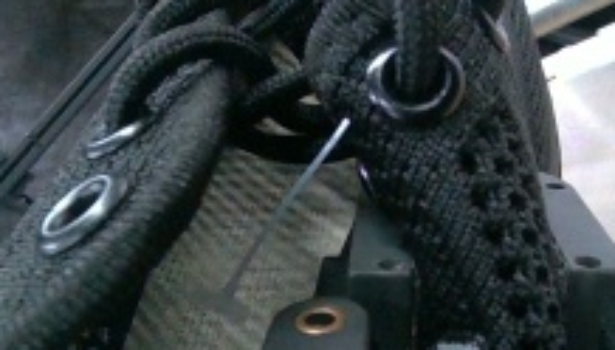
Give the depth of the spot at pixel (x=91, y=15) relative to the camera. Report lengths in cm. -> That's 131.6 centimetres.
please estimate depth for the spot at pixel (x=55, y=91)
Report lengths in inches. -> I'd estimate 50.2 inches.
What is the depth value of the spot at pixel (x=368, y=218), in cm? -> 8.6 centimetres.
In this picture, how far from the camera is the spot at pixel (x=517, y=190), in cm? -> Around 7.6 centimetres.
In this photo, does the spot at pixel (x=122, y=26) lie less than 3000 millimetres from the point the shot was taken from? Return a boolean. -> True
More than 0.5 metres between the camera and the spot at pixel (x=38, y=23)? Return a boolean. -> True
